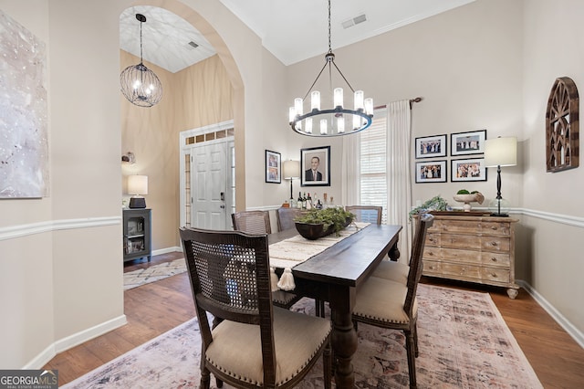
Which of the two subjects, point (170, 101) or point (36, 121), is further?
point (170, 101)

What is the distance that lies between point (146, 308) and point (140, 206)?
7.11ft

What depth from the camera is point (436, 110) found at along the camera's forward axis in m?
3.38

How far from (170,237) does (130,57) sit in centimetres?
338

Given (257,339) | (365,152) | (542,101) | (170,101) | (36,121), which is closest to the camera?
(257,339)

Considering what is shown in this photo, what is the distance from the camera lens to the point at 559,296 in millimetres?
2102

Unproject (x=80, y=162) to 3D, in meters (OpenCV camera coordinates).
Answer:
(-1.67, -0.25, 1.87)

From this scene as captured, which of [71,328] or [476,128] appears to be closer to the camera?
[71,328]

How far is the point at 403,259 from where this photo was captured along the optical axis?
3559mm

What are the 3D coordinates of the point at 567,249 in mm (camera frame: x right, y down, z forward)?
(2321, 466, 1992)

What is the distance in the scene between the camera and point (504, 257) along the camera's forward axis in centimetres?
262

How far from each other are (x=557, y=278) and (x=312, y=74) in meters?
4.25

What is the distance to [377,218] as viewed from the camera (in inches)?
112

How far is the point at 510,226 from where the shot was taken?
259 centimetres

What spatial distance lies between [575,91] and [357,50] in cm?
288

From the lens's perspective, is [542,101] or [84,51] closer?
[84,51]

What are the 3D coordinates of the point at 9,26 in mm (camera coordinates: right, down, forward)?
(-1664, -987, 1392)

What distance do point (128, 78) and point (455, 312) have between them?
536 centimetres

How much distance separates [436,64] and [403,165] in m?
1.51

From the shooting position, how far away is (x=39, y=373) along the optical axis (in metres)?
1.51

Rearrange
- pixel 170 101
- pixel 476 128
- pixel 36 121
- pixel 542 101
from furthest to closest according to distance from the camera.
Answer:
pixel 170 101
pixel 476 128
pixel 542 101
pixel 36 121

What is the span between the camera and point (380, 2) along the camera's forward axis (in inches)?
126

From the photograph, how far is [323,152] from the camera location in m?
4.25
